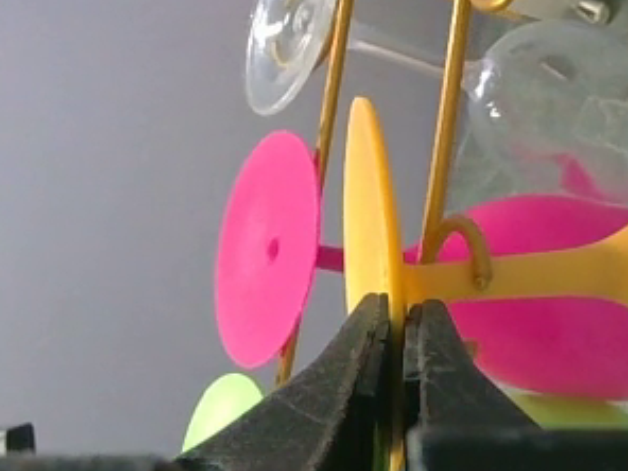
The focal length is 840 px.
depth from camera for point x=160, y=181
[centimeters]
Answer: 83.2 centimeters
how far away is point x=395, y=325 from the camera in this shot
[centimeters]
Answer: 13.9 centimeters
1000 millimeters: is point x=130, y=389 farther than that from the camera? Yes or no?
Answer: No
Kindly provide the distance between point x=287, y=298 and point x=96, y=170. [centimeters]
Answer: 58.9 centimeters
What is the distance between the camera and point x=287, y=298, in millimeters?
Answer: 263 millimeters
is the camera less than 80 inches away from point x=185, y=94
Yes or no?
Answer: Yes
